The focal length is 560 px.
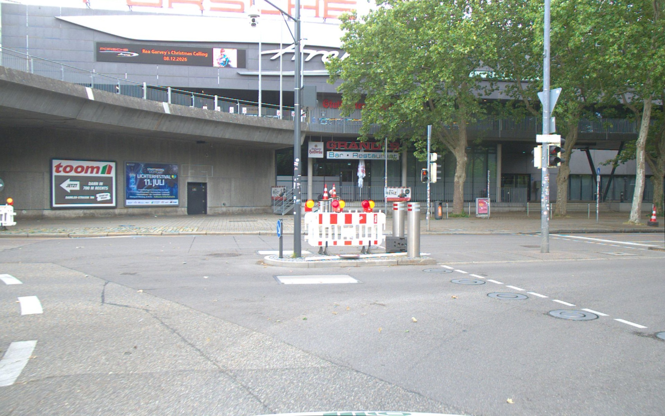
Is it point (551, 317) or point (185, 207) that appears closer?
point (551, 317)

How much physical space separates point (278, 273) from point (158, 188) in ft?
87.7

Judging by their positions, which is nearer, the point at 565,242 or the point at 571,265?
the point at 571,265

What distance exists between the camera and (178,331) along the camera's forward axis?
658 cm

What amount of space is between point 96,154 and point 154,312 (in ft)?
94.6

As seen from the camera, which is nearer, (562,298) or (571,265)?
(562,298)

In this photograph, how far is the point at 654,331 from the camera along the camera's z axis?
708cm

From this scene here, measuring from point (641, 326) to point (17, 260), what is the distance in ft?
44.2

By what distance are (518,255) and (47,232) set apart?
19.3 metres

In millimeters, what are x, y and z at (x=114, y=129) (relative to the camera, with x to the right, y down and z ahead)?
(-12468, -4005, 31163)

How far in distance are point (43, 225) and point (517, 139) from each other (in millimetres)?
33784

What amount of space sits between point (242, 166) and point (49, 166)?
1338 centimetres

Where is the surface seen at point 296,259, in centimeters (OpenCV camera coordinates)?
(-98, 124, 1325)

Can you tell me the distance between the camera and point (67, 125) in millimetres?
29946

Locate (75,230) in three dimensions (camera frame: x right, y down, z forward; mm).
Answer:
(-11773, 1095, 25065)

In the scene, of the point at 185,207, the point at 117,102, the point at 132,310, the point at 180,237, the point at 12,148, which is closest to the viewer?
the point at 132,310

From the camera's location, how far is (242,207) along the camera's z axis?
41.1 meters

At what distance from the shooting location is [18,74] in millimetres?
24322

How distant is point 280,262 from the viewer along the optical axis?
12.8 m

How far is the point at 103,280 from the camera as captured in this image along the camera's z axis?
10.5 meters

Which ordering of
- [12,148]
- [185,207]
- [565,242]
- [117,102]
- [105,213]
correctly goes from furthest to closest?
[185,207], [105,213], [12,148], [117,102], [565,242]

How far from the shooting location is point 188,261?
44.8 feet

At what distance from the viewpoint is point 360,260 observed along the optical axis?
13076mm
